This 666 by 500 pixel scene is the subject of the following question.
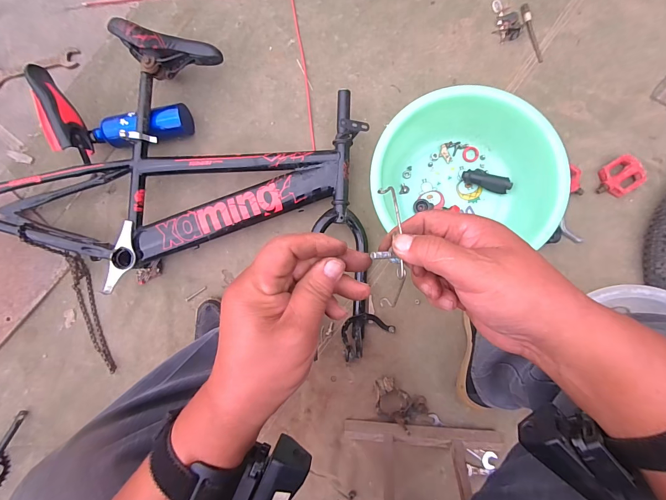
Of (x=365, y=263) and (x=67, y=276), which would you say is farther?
(x=67, y=276)

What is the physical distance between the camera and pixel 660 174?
676 mm

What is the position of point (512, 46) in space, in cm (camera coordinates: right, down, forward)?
(40.8, -46.2, 75.2)

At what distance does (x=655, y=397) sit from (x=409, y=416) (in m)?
0.592

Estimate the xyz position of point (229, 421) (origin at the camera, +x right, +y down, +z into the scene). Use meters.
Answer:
(-0.066, 0.108, 0.209)

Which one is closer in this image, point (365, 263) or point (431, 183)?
point (365, 263)

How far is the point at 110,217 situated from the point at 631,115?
1.193 metres

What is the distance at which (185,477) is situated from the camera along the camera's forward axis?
20.4cm

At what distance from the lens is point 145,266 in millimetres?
726

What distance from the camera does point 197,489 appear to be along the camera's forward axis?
0.670ft

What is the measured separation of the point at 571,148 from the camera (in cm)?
73.4

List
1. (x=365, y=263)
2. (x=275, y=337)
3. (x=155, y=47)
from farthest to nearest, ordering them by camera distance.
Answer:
(x=155, y=47) > (x=365, y=263) > (x=275, y=337)

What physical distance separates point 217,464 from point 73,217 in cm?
80.4

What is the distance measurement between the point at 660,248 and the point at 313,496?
864 millimetres

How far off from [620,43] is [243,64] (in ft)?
2.843

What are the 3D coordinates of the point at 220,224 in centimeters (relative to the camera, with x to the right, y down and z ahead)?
(-23.5, -5.4, 69.3)

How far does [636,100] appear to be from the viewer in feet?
2.406

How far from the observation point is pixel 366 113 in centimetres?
76.2

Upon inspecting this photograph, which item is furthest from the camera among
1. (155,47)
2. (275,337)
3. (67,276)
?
(67,276)

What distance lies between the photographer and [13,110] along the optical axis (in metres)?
0.784

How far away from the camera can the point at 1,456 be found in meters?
0.711

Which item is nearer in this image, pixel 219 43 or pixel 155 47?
pixel 155 47

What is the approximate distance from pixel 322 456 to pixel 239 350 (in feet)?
2.033
